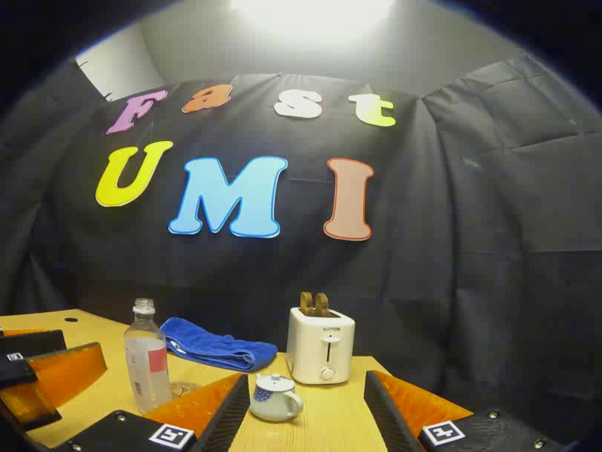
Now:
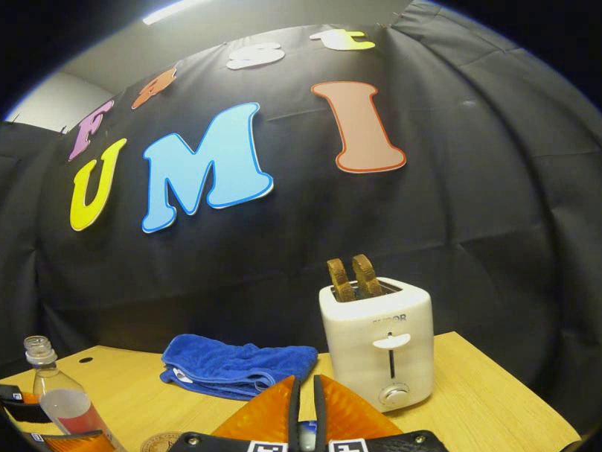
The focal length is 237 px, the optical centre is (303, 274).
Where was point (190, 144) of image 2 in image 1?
[227, 175]
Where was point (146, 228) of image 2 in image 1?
[172, 229]
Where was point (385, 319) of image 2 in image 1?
[329, 327]
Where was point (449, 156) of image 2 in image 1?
[403, 238]
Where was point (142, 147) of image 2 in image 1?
[185, 158]
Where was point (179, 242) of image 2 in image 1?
[196, 248]
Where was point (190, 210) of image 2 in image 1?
[214, 229]
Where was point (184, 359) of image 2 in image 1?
[178, 336]
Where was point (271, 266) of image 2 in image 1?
[259, 285]
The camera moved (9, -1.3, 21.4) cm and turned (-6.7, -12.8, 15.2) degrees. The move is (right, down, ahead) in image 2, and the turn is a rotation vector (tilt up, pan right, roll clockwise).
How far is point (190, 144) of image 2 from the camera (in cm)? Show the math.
In image 1: (227, 175)
Lens distortion: too large to triangulate
Depth by eye ≈ 45.2 cm
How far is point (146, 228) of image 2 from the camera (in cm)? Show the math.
In image 1: (172, 229)
Lens distortion: too large to triangulate
Depth by eye ≈ 47.3 cm
